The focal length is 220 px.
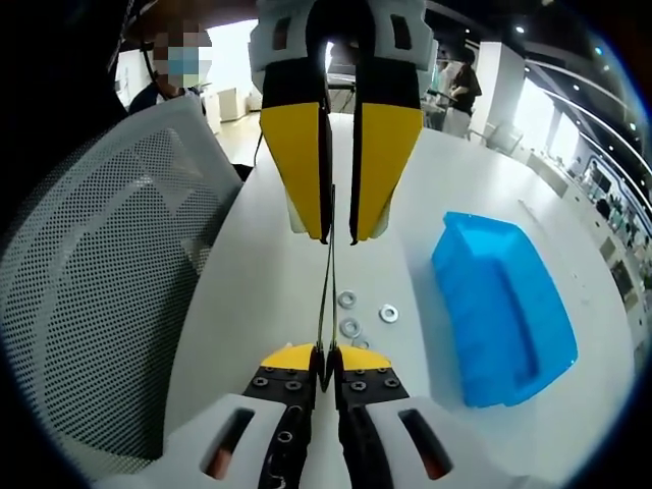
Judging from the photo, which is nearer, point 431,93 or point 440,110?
point 431,93

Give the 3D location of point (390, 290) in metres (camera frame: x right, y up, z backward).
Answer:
(0.052, -0.036, -0.176)

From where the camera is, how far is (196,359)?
119mm

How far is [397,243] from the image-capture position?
0.216 m

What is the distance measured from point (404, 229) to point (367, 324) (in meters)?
0.125

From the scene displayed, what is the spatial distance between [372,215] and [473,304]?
122 mm

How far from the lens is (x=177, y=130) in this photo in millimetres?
177

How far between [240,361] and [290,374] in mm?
72

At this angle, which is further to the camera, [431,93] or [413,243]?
[431,93]

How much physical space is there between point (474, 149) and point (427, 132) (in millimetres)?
190

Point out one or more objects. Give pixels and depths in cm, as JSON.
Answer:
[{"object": "thin metal tweezers", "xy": [326, 295], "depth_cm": 16.8}, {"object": "small silver washers", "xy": [349, 326], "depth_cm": 15.2}, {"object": "blue plastic container", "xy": [505, 295], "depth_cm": 17.0}]

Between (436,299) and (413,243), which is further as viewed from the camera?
(413,243)

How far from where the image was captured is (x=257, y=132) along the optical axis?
2.579 meters

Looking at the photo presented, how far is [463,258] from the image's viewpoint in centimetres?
14.8

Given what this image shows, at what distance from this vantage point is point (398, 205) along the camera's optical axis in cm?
26.5

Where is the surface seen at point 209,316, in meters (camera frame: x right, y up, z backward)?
(-0.094, -0.053, -0.145)

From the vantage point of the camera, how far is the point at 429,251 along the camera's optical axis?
212mm

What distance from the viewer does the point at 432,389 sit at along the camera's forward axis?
0.117 metres
